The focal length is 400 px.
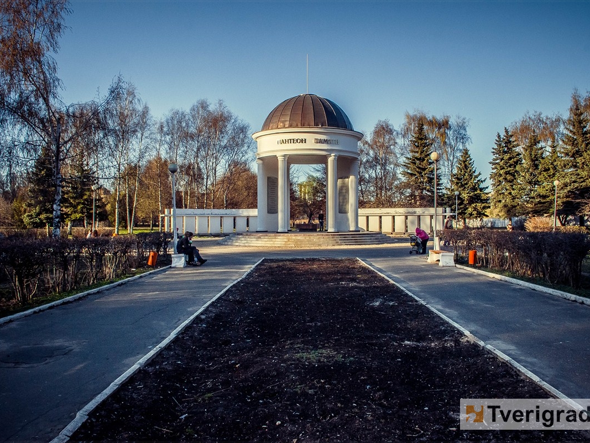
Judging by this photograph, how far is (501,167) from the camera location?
43629mm

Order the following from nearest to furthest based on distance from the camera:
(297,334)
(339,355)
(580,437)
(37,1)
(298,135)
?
1. (580,437)
2. (339,355)
3. (297,334)
4. (37,1)
5. (298,135)

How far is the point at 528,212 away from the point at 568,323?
38.3 metres

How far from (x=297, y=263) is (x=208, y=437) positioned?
45.1 ft

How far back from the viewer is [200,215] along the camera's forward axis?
39.9 metres

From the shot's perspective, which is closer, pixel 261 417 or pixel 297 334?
pixel 261 417

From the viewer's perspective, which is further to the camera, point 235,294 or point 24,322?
point 235,294

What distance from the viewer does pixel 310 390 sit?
4.30 meters

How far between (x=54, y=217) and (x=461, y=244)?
59.5ft

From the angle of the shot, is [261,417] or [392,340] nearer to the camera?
[261,417]

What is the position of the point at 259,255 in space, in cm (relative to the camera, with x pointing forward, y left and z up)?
(2146, 194, -180)

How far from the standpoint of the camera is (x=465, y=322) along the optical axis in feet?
22.9

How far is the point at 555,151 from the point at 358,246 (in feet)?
86.0

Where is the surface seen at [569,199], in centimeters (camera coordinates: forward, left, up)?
(3376, -2389, 196)

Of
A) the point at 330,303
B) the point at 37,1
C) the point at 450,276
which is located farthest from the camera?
the point at 37,1

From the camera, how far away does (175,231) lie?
16595 millimetres

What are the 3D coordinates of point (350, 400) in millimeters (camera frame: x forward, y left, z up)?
(4067, -577, -1839)

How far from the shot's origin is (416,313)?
7.80 m

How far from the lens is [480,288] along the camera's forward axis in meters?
10.3

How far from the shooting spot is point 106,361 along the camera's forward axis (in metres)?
5.27

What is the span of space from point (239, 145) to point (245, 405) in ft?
147

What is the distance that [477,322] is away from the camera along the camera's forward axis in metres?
6.96

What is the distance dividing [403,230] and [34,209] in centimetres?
3840
